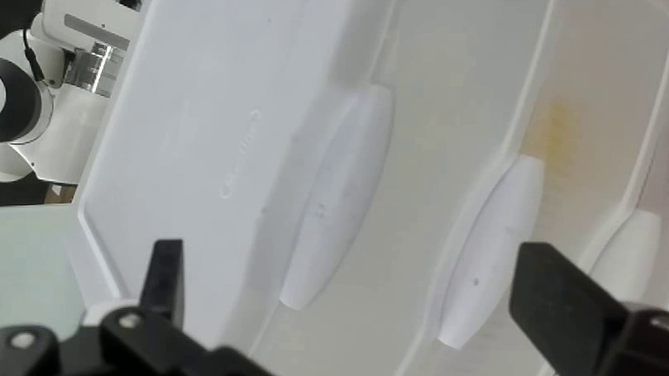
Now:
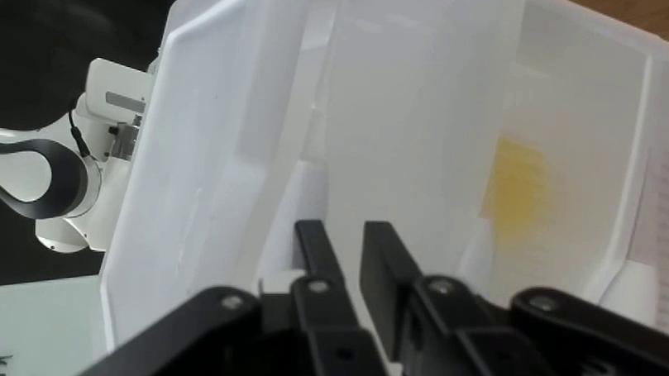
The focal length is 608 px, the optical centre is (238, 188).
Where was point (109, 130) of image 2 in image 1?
[65, 56]
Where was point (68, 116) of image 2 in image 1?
[21, 36]
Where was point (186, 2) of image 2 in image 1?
out of view
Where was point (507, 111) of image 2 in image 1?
[561, 61]
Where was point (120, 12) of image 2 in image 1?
out of view
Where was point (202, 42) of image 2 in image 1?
out of view
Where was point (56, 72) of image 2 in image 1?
out of view
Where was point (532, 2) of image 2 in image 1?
out of view
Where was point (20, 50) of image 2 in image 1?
out of view
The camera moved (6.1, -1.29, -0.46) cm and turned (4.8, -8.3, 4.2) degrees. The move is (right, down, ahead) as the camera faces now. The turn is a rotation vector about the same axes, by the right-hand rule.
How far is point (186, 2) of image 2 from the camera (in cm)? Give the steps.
In image 1: out of view, so can't triangulate
Depth: about 44.8 cm
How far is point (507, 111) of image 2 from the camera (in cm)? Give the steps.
In image 1: (561, 61)
Lens distortion: small
With the camera's turn undone = (561, 61) rotated by (-4.8, 8.3, -4.2) degrees = (668, 76)
Disparity in x = 668 - 507 = 161 px
Pixels from centre = 668 - 238 = 430 px
Depth = (focal length * move right - pixels from centre * move ahead) / disparity = (608 * 6.1 - 430 * (-0.46)) / 161 = (3708.8 - (-197.8)) / 161 = 3906.6 / 161 = 24.3 cm
